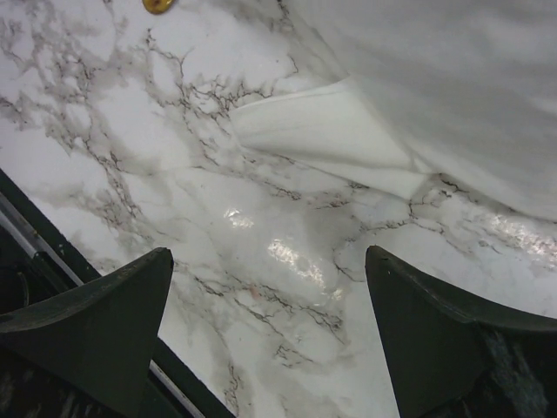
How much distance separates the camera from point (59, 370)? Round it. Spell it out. Seven centimetres
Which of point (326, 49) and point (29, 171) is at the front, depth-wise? Point (326, 49)
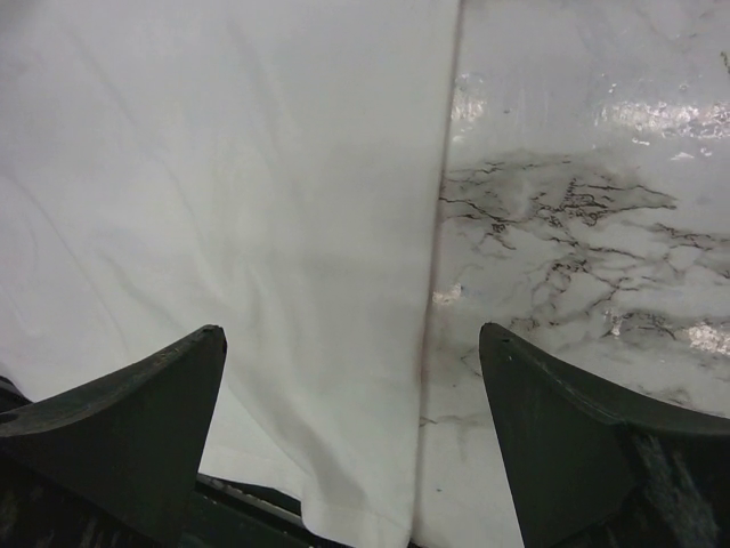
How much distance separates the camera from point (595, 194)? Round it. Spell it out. Eighteen centimetres
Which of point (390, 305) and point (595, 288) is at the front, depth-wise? Point (595, 288)
